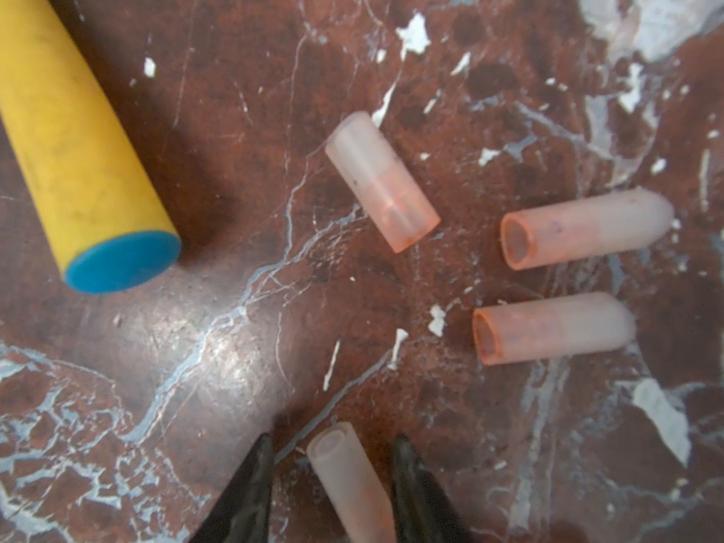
As far as I can tell, pixel x=456, y=221 is 4 inches from the camera.
The 3D distance between pixel x=555, y=119 and pixel x=341, y=254 comes to 3 inches.
The real-world distance between pixel x=456, y=221 and pixel x=619, y=168 is approximately 2 inches.
The segment joining pixel x=62, y=188 and pixel x=549, y=386 has a length of 5 inches.
